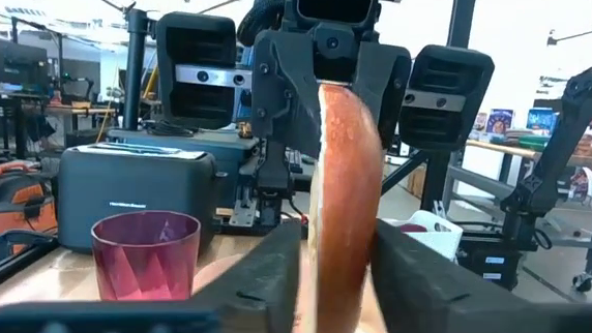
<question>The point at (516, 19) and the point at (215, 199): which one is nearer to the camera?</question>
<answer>The point at (215, 199).</answer>
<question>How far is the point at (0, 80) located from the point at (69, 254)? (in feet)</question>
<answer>14.7 ft.</answer>
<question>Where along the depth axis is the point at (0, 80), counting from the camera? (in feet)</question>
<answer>12.4 ft.</answer>
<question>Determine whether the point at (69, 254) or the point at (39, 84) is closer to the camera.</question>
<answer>The point at (69, 254).</answer>
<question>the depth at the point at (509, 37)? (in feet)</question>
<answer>12.7 ft.</answer>
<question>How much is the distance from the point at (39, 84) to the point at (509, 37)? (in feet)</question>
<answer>18.3 ft.</answer>
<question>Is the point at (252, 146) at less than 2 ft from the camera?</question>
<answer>No.</answer>
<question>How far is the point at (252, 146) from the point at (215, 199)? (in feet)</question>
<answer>1.8 ft.</answer>
